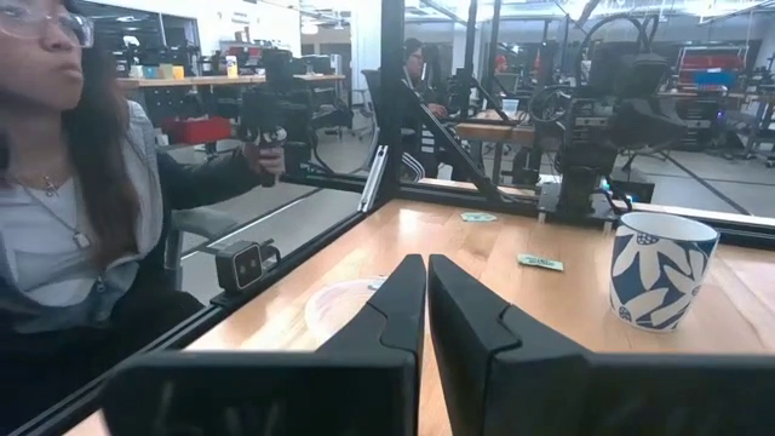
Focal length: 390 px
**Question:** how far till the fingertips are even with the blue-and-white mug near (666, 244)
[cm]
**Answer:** Along the tool axis, the blue-and-white mug near (666, 244) sits beyond the tool tip by 23.6 cm.

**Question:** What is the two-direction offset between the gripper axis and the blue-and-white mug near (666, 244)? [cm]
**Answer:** In the tool frame, pointing the fingers straight at the blue-and-white mug near (666, 244) calls for a shift of 25.1 cm to the right and 9.5 cm down.

